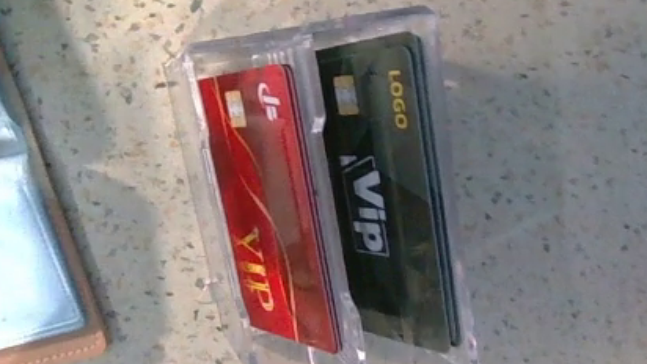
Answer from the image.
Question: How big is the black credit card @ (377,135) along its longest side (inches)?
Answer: 3.4 inches

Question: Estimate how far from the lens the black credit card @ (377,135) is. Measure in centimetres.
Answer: 16.6 centimetres

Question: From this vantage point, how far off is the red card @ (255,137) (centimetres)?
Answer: 18.1 centimetres

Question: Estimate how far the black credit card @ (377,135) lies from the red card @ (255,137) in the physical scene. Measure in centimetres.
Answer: 4.0 centimetres

